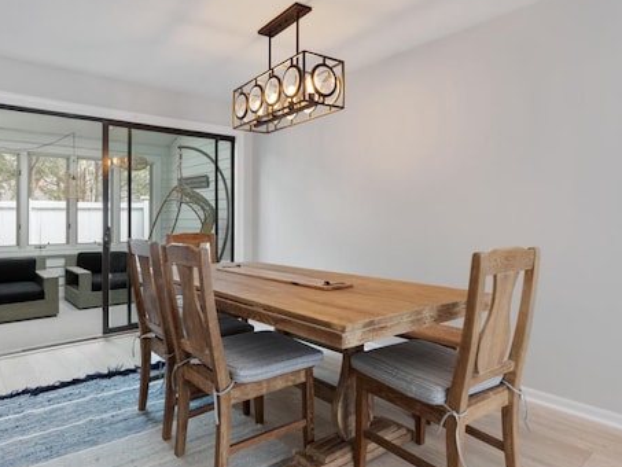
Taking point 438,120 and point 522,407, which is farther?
point 438,120

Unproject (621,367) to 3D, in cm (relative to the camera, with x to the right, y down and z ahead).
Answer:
(169, 74, 240)

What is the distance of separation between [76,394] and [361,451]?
184 centimetres

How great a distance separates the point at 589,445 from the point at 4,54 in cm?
461

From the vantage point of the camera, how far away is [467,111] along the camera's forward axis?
3.04 meters

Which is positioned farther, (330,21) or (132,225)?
(132,225)

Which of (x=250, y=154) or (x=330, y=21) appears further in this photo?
(x=250, y=154)

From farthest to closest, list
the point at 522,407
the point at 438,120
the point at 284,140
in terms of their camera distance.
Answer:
1. the point at 284,140
2. the point at 438,120
3. the point at 522,407

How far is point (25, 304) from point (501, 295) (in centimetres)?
482

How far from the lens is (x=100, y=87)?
361 cm

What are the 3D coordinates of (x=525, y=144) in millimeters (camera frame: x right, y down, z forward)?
(1333, -550, 2763)

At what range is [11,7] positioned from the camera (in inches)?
95.6

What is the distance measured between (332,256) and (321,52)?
5.79ft

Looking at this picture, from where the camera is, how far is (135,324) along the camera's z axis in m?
3.96

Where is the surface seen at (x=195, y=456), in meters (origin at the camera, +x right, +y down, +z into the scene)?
(-0.55, 1.05, 1.84)

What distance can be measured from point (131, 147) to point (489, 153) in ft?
10.2

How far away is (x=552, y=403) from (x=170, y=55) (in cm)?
364

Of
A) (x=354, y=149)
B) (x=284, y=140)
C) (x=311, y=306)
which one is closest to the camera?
(x=311, y=306)

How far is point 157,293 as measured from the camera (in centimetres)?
196

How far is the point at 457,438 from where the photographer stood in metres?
1.42

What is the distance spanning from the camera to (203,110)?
14.2 ft

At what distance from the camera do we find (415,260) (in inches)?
131

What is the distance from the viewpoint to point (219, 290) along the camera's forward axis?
199cm
